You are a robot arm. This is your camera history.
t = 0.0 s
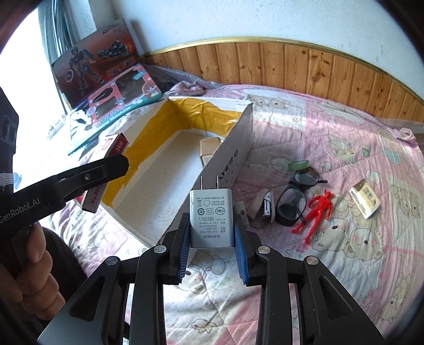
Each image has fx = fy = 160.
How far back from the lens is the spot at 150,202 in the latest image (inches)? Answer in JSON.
{"answer_in": 13.0}
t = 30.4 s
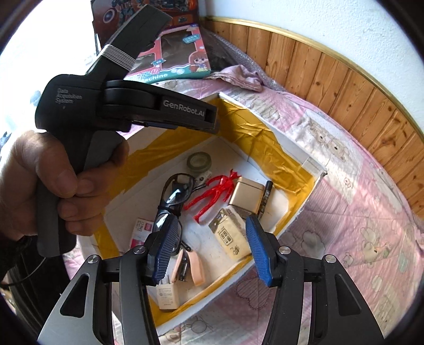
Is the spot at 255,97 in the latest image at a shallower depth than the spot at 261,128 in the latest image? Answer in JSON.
{"answer": false}
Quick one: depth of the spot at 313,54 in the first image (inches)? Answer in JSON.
{"answer_in": 14.2}
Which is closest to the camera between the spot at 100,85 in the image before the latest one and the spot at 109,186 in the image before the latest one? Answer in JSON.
{"answer": "spot at 109,186 in the image before the latest one"}
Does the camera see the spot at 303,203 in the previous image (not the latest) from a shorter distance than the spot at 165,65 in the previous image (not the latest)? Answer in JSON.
{"answer": true}
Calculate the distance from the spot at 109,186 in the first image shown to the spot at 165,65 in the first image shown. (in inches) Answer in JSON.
{"answer_in": 27.1}
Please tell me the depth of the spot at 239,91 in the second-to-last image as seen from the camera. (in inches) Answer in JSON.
{"answer_in": 23.4}
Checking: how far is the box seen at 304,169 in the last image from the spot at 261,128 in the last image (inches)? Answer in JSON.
{"answer_in": 3.6}
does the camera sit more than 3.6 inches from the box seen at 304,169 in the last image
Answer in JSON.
{"answer": true}
